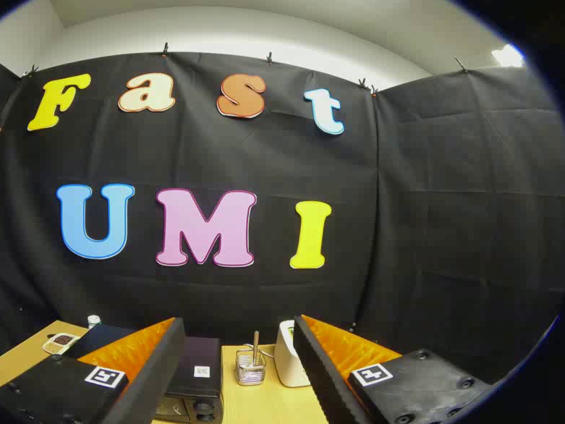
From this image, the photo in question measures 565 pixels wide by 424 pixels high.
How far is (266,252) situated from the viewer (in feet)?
2.78

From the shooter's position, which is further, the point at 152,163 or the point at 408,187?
the point at 408,187

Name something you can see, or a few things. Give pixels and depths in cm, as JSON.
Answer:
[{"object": "small black toaster oven", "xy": [194, 385], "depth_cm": 27.4}]

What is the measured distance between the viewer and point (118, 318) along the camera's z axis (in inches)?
25.01

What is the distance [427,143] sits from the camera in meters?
0.85

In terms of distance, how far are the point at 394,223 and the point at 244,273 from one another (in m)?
0.68

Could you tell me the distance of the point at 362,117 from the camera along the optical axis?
104.0 cm

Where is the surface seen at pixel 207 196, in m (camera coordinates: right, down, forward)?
(-0.255, -0.063, 0.780)

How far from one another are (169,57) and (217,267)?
103.5cm

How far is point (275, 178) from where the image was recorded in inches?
34.03

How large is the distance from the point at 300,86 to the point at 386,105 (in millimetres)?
456

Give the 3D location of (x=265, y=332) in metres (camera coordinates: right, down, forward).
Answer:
(-0.048, 0.548, 0.831)

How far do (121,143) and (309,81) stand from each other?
86.8 centimetres

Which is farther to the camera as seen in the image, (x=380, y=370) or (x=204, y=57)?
(x=204, y=57)

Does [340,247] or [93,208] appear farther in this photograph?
[340,247]

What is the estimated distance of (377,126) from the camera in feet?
3.49

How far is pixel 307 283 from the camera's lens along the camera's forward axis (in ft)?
2.96

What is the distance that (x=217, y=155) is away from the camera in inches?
31.10
